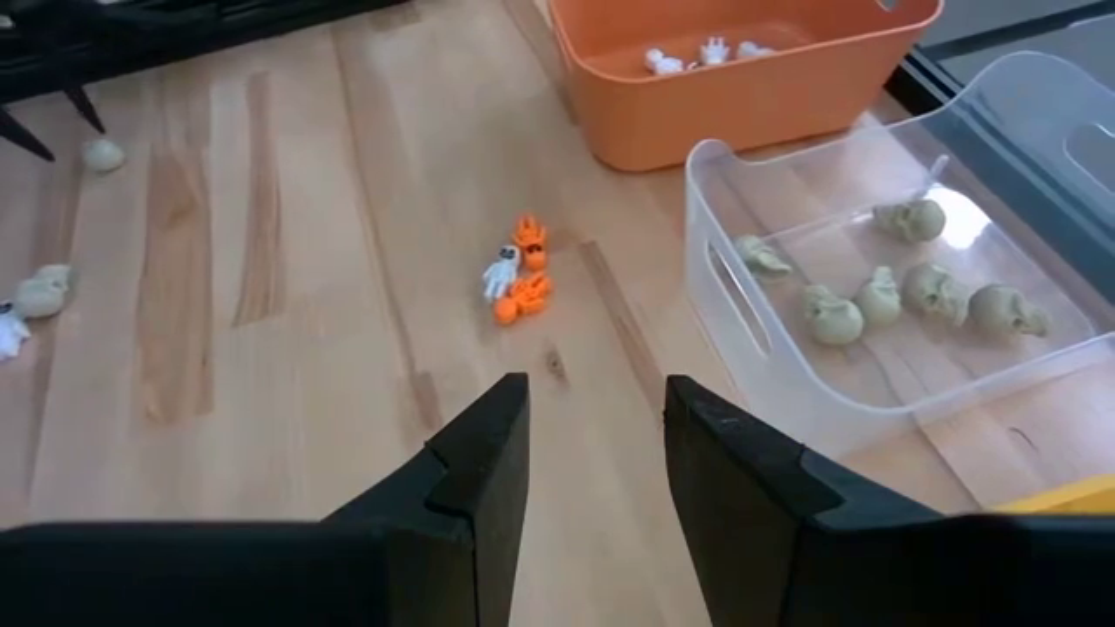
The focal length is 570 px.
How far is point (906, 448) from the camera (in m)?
0.253
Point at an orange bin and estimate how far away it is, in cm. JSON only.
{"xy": [760, 101], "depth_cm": 31.0}
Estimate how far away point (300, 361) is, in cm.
29.8
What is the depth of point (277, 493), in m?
0.262
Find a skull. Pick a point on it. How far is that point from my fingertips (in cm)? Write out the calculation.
Where the fingertips would meet: at (607, 407), depth ≈ 10.9 cm
Skull: at (934, 298), depth ≈ 27.2 cm
Forward = object depth − fingertip depth = 27.2 − 10.9 = 16.3 cm
Right of the fingertips ≈ 17.5 cm
Down from the fingertips ≈ -2.4 cm
Distance = √(forward² + right² + down²) = √(16.3² + 17.5² + (-2.4)²) = 24.0 cm
